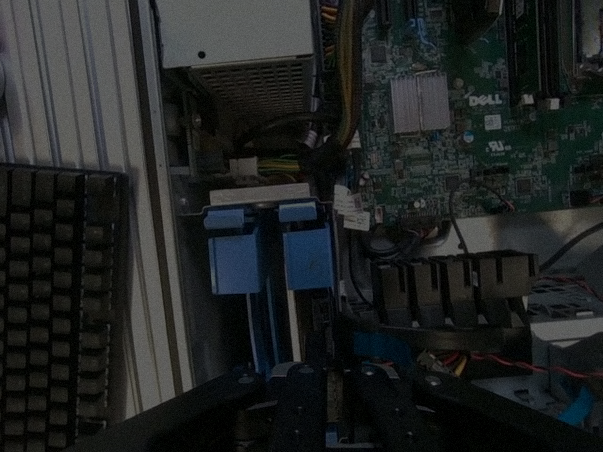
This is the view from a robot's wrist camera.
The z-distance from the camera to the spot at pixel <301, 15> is 15.0 centimeters.
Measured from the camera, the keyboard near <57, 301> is 29.6 centimeters away.
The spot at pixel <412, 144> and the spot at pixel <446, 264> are 11.3 centimeters apart.
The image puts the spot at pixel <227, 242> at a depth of 16.7 centimeters.
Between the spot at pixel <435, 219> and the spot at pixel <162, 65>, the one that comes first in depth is the spot at pixel <162, 65>.
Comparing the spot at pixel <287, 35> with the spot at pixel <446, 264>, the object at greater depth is the spot at pixel <446, 264>.
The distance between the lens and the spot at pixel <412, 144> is 29.8 centimeters.
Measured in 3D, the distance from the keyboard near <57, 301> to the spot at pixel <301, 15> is 28.5 centimeters.
